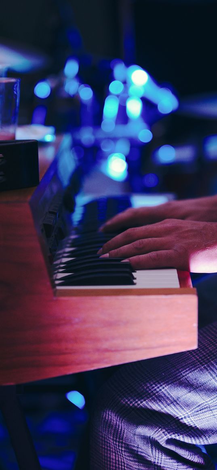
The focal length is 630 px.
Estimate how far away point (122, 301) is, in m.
0.703
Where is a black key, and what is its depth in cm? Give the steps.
Pixel: (98, 279)
Opposite edges: (57, 282), (132, 278)
Apparent size = √((132 − 57)² + (282 − 278)²) = 75 px
Real size ≈ 8.8 cm
Depth = focal length × real size ÷ apparent size = 630 × 8.8 ÷ 75 = 73.9 cm
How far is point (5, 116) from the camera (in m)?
0.839
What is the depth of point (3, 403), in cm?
77.8
